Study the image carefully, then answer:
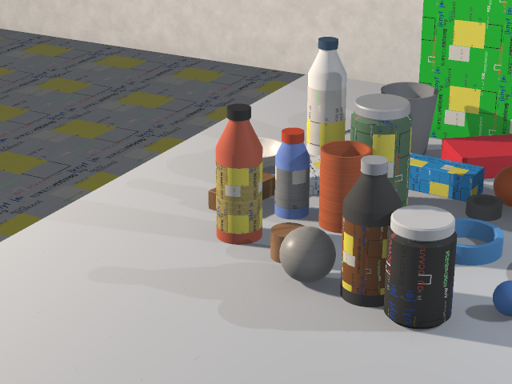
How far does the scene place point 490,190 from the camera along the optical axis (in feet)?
5.448

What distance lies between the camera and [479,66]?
5.875 feet

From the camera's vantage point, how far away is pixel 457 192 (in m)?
1.621

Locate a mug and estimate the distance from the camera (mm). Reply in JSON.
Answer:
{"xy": [338, 179], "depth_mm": 1493}

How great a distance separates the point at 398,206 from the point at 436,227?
0.240 feet

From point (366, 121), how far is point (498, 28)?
35.4 centimetres

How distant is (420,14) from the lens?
411.5 centimetres

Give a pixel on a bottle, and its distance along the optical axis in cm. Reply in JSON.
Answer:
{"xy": [239, 179], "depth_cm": 145.2}

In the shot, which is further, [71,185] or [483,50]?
[71,185]

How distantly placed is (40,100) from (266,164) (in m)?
2.527

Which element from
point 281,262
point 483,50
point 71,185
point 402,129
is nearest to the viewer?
point 281,262

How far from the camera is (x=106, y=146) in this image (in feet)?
12.025

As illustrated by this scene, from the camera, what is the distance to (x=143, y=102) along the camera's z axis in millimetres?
4086

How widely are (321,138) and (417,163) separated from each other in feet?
0.602

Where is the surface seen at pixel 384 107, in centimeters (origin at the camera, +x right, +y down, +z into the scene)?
(16.8, -11.0, 152.5)

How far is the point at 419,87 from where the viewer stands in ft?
5.923

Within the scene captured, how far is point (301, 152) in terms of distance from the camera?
1534 mm

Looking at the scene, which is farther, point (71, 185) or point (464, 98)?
point (71, 185)

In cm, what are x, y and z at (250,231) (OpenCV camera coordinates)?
(-0.8, 5.0, 148.3)
